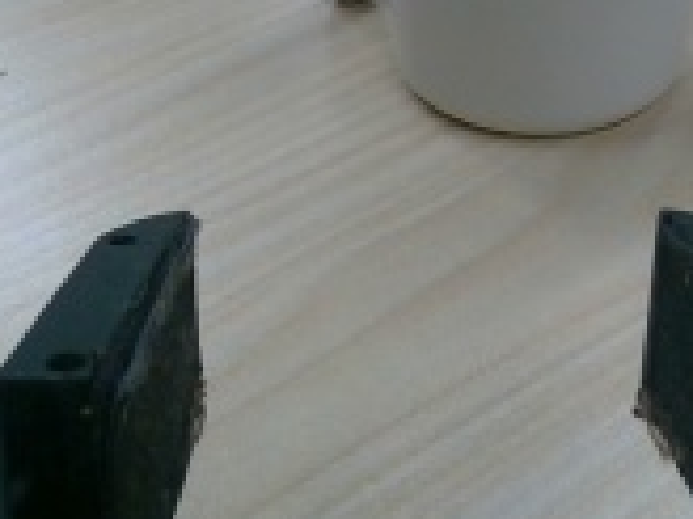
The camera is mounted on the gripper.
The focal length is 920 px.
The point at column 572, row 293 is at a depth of 17.1 centimeters.
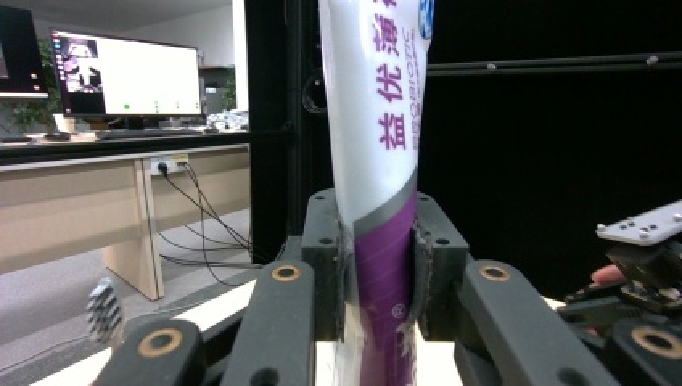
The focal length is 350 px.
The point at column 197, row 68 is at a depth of 181.8 centimeters.
